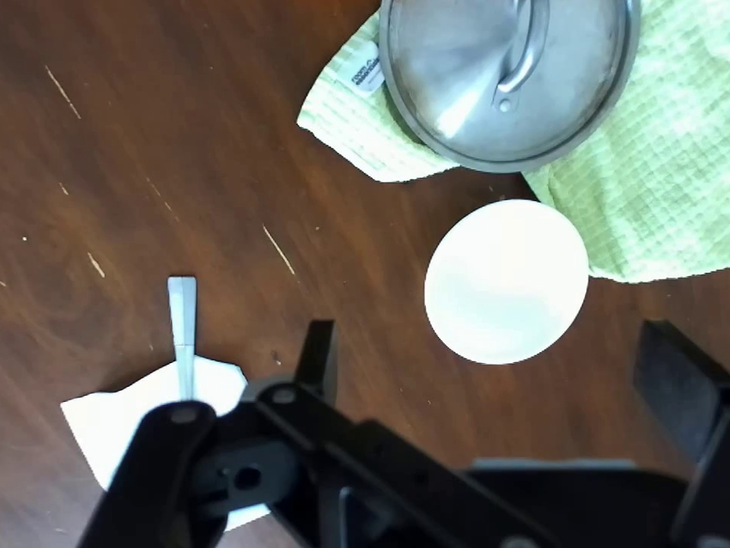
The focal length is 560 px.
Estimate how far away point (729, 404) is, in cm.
12.0
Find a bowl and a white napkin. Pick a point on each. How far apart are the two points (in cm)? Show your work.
Bowl: pixel (506, 282), depth ≈ 47.0 cm
White napkin: pixel (122, 414), depth ≈ 44.1 cm
Gap across the image ≈ 32.7 cm
Depth gap = 47.0 - 44.1 = 2.9 cm
Distance = √(gap across the image² + depth gap²) = √(32.7² + 2.9²) = 32.8 cm
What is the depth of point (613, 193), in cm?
45.5
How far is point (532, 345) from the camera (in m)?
0.471
